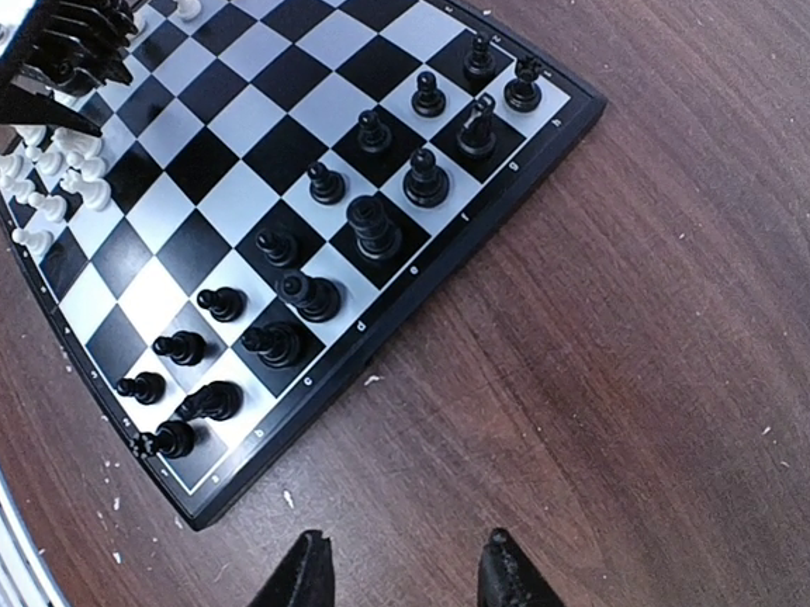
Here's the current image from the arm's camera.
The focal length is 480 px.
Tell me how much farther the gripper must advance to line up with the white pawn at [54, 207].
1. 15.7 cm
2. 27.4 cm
1
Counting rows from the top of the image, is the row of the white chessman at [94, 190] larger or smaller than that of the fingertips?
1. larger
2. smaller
2
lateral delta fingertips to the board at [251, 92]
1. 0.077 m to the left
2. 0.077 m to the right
1
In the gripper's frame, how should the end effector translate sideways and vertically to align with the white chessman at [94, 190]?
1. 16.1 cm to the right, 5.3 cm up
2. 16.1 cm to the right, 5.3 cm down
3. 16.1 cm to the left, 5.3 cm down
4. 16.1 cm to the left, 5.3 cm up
4
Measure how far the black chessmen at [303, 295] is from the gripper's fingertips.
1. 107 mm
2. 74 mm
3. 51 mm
1
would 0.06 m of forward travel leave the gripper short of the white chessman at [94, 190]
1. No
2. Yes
2
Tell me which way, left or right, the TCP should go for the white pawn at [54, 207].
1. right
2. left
2
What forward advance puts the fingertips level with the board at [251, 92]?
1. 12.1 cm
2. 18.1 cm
2
